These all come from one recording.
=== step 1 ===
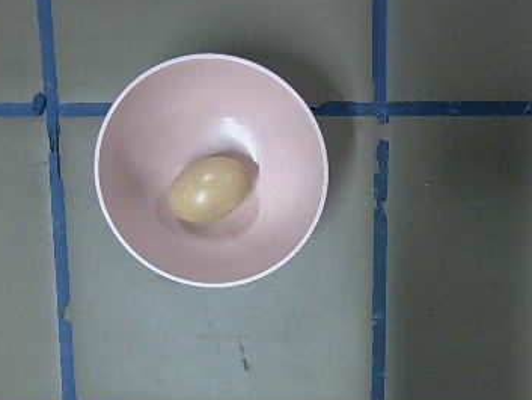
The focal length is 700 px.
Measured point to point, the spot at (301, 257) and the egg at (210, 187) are nine centimetres apart.
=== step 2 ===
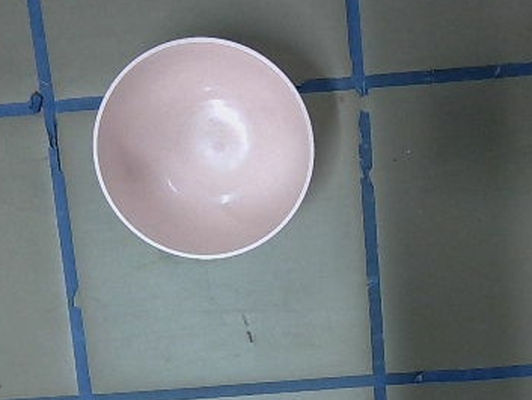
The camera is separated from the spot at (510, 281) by fifty-three centimetres.
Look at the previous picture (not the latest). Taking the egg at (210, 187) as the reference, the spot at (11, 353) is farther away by seven centimetres.
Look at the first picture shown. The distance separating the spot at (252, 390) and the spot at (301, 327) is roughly six centimetres.
